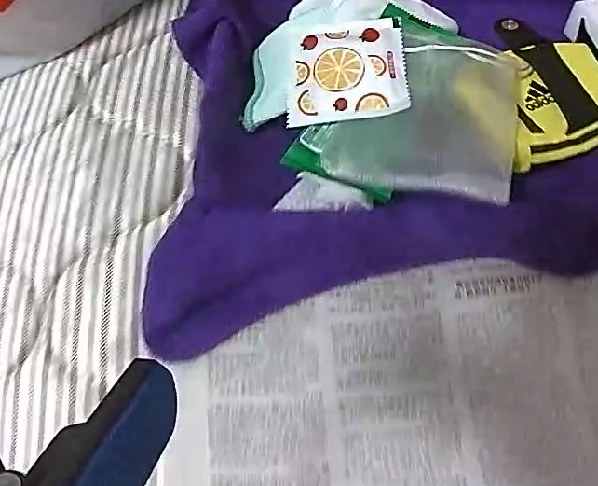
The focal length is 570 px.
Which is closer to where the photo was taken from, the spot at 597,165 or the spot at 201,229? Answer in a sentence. The spot at 201,229 sits closer.
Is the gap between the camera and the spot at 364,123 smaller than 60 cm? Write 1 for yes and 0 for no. 1
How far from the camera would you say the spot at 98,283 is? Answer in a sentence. I'd say 28.2 cm.
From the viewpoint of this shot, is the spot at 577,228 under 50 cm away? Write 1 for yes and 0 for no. 1
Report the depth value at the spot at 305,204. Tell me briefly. Around 25.5 cm.
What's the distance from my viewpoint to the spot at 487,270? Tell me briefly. Around 27.2 cm.
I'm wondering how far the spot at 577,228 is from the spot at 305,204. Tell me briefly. Estimated: 12.9 cm.
